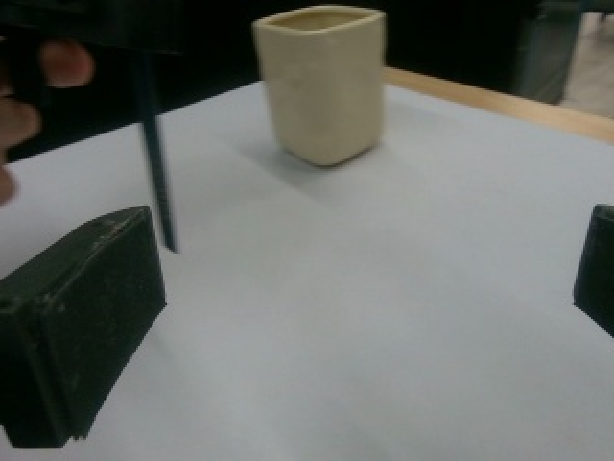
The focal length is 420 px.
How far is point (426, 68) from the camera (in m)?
1.354
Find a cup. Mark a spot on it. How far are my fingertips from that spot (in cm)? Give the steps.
Where the fingertips would meet: at (371, 254), depth ~ 11.2 cm
Cup: at (317, 43), depth ~ 28.3 cm
Ahead = object depth - fingertip depth = 28.3 - 11.2 = 17.1 cm
Right of the fingertips ~ -2.3 cm
Down from the fingertips ~ -13.4 cm
Straight-line distance = sqrt(ahead**2 + right**2 + down**2) = sqrt(17.1**2 + (-2.3)**2 + (-13.4)**2) = 21.8 cm
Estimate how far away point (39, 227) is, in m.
0.315
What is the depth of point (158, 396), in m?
0.195
